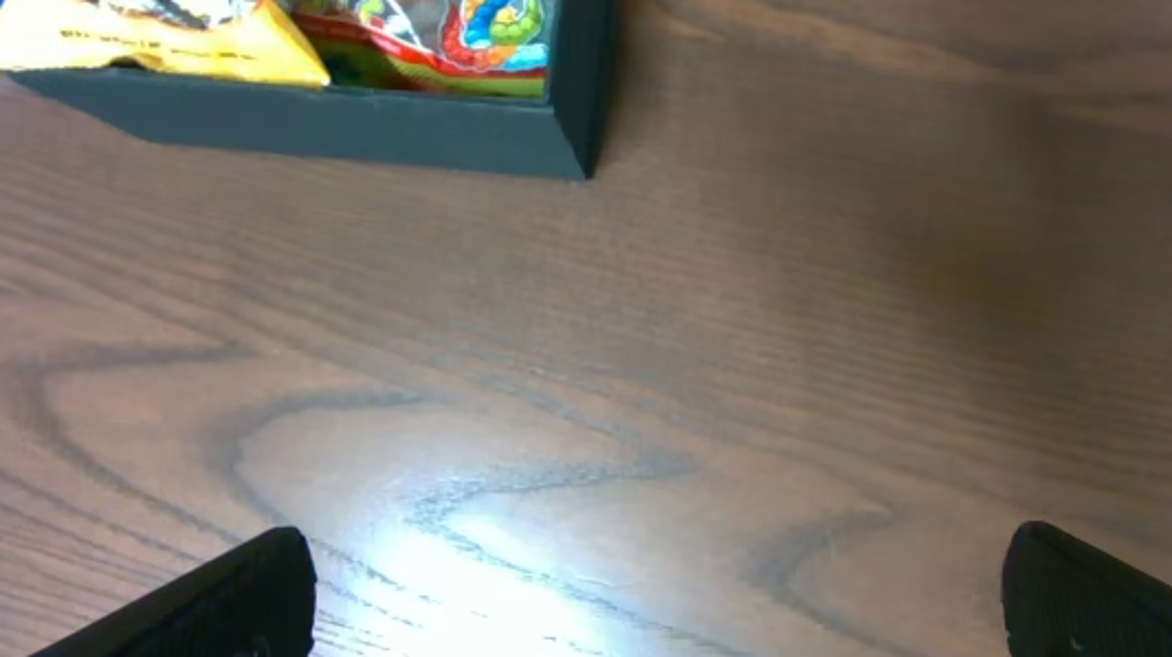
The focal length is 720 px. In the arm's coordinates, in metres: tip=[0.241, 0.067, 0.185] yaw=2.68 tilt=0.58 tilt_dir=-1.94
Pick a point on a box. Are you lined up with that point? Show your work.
Box: at (487, 135)
Spot straight below the gripper: (679, 480)
Gap right in the image: about -0.069 m
Gap up in the image: about 0.124 m
Image right, in the arm's axes = (cos(yaw), sin(yaw)) = (cos(2.68), sin(2.68)) = (-0.895, 0.445)
Image up, in the arm's axes = (-sin(yaw), cos(yaw)) = (-0.445, -0.895)
Move = gap right * image right + gap up * image up = -0.069 * (-0.895, 0.445) + 0.124 * (-0.445, -0.895) = (0.007, -0.142) m
Target = tip + move = (0.241, 0.067) + (0.007, -0.142) = (0.248, -0.075) m
Length of the move = sqrt(0.007^2 + (-0.142)^2) = 0.142 m
Lined up (within 0.02 m)? 0.142 >= 0.02, so no
